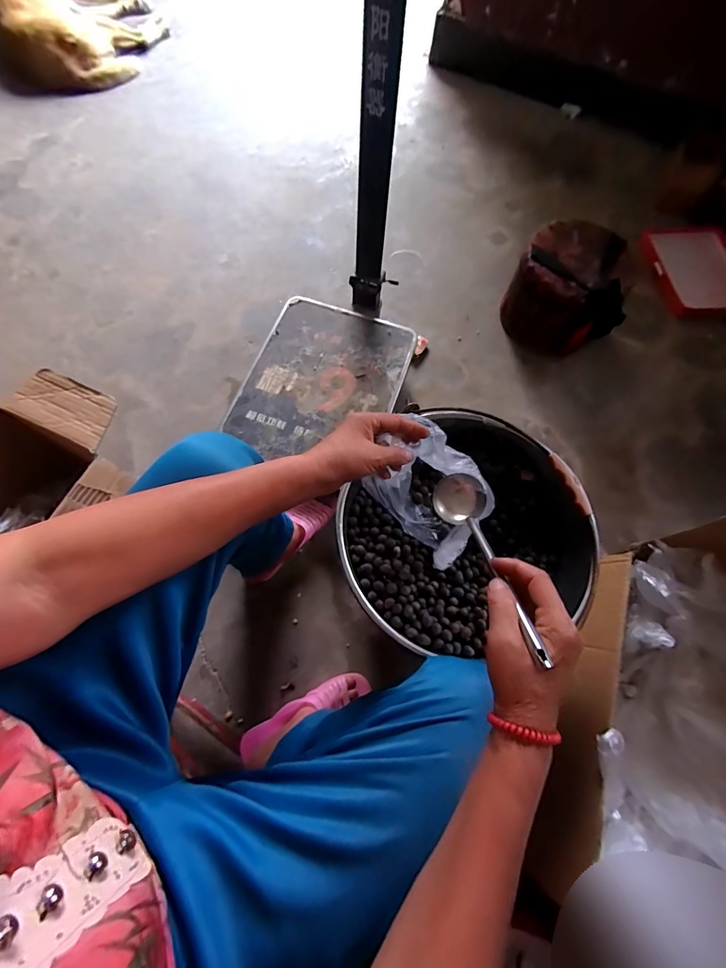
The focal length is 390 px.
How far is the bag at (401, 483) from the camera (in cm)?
48.3
